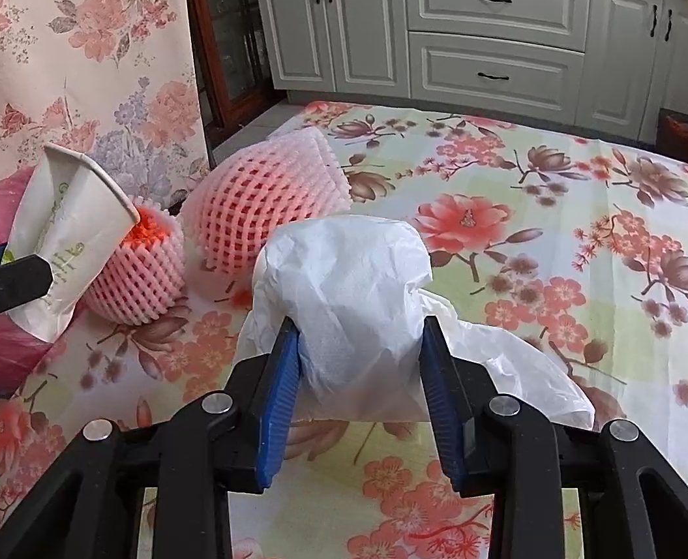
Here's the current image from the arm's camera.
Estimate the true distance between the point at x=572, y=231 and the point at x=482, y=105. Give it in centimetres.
146.3
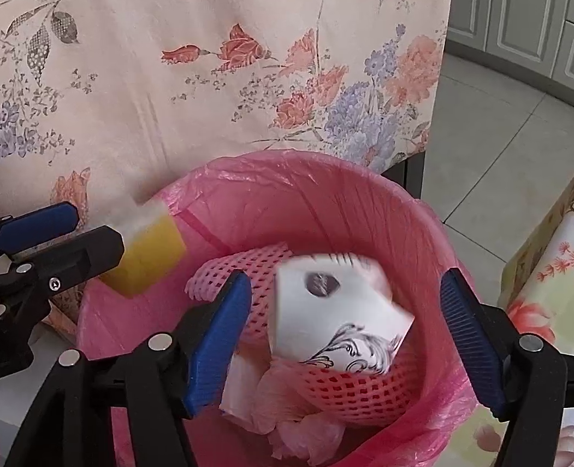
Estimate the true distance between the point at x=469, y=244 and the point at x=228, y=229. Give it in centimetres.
84.3
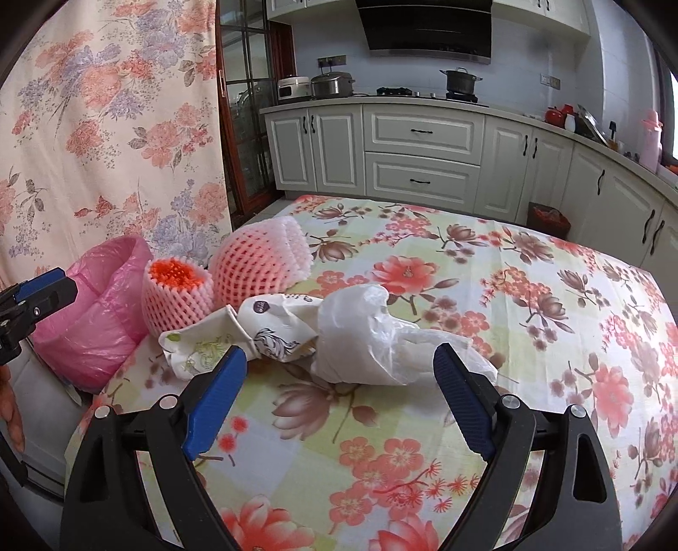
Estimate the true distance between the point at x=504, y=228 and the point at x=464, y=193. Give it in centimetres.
125.6
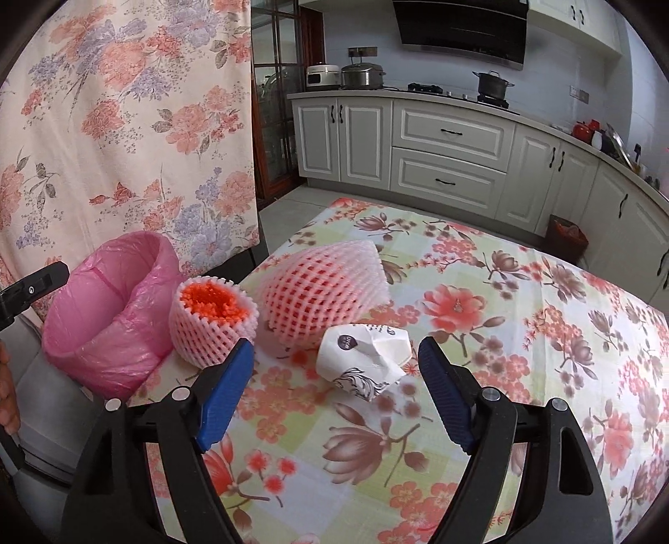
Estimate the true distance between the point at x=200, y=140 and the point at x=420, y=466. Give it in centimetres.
65.2
